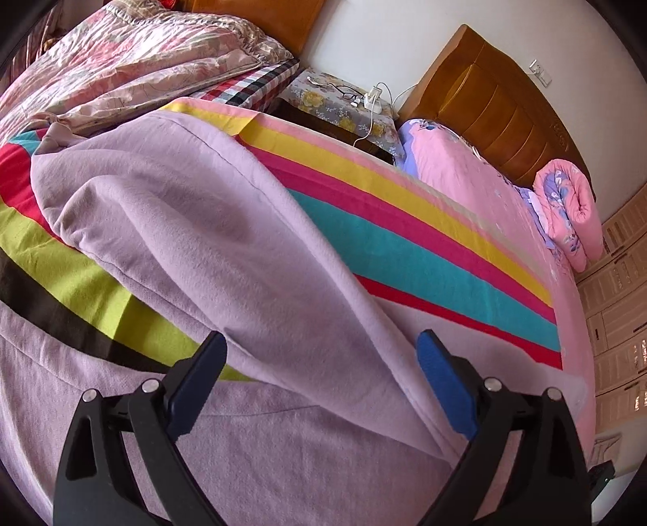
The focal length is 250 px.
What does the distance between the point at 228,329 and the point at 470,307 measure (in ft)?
0.805

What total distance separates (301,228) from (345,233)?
0.055 m

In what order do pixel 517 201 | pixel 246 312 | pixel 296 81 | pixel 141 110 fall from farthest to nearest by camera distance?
pixel 517 201 → pixel 296 81 → pixel 141 110 → pixel 246 312

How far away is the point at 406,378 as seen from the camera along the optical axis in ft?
0.464

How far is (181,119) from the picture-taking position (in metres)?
0.191

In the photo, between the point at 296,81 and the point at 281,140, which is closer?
the point at 281,140

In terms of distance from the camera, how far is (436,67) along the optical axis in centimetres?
80.8

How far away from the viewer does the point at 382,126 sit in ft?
2.889

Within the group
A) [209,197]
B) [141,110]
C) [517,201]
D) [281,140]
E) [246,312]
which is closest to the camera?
[246,312]

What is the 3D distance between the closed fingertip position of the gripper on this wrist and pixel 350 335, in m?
0.031

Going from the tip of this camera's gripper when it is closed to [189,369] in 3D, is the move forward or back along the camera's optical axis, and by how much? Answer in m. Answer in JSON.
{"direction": "back", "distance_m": 0.055}

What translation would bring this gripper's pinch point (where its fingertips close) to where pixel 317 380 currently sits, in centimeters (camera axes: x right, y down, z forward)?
(-0.3, 3.2, 0.5)

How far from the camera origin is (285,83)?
817 millimetres

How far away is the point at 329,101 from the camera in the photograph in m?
0.824

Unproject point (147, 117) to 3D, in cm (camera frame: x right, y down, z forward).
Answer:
(-19.0, -16.2, 18.4)

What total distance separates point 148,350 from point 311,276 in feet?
0.383

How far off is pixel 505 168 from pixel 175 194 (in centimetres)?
158.9

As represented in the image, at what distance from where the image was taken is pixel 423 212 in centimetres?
27.9

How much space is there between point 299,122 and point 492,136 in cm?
100.0

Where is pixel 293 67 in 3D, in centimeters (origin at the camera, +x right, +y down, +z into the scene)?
(-13.3, -91.1, 87.2)

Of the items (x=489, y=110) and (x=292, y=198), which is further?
(x=489, y=110)

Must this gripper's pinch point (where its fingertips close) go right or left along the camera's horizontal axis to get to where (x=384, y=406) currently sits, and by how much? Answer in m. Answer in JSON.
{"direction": "right", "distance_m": 0.040}

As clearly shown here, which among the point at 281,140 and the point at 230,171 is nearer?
the point at 230,171

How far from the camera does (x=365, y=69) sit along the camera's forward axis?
96.6cm

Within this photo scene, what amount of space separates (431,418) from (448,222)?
0.799ft

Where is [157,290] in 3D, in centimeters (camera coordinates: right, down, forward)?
(-10.2, 1.5, 13.0)

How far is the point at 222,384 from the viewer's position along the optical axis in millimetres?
127
